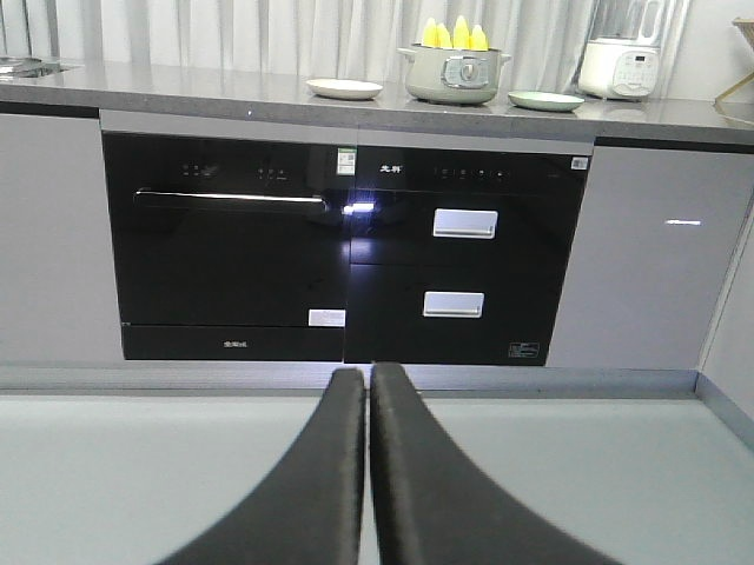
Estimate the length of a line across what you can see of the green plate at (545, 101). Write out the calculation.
Real span ≈ 18.1 cm
Opposite edges: (509, 99), (582, 104)
Apparent span = √((582 − 509)² + (104 − 99)²) = 73 px
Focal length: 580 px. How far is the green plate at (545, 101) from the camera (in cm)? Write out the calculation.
Depth = focal length × real span ÷ apparent span = 580 × 18.1 ÷ 73 = 143.8 cm
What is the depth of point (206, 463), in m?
1.387
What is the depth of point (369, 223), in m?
1.478
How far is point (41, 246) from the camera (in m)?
1.421
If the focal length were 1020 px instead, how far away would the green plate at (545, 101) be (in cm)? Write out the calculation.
Depth = focal length × real span ÷ apparent span = 1020 × 18.1 ÷ 73 = 252.9 cm
